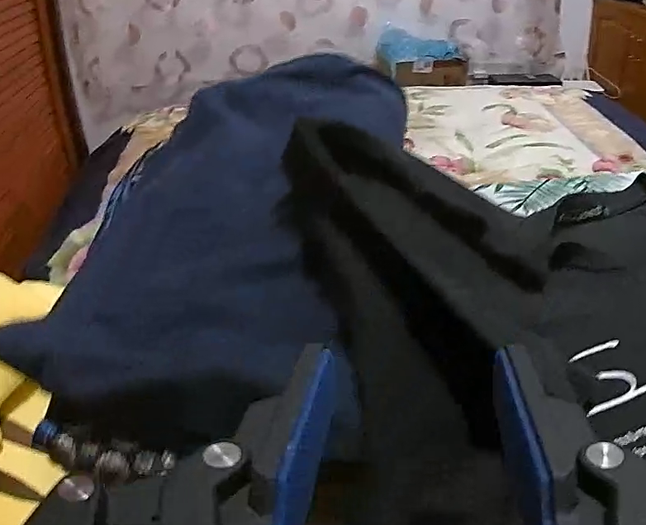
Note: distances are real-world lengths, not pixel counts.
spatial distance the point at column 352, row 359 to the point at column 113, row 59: 2.16 metres
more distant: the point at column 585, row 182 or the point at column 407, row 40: the point at column 407, row 40
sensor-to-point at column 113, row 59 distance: 1.93 metres
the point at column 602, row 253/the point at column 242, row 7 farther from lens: the point at column 242, row 7
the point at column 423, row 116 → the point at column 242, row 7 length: 1.05 metres
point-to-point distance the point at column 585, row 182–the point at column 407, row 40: 1.73 metres
